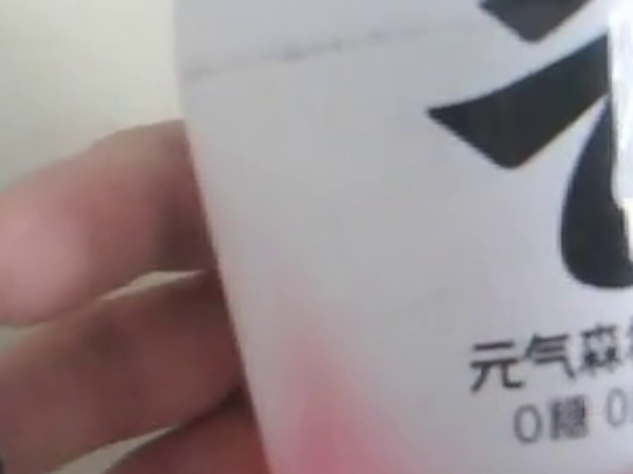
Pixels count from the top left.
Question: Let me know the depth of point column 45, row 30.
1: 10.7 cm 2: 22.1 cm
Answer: 2: 22.1 cm

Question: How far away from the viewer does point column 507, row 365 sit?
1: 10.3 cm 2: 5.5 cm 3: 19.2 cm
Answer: 1: 10.3 cm

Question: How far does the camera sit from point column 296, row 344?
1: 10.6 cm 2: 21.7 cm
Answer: 1: 10.6 cm

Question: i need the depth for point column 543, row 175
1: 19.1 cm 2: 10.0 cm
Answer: 2: 10.0 cm

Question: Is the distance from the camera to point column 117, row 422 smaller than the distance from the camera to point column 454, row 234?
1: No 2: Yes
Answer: 1: No

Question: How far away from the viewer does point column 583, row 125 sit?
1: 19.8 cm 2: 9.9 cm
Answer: 2: 9.9 cm

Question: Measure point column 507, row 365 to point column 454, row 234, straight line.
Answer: 1.4 cm

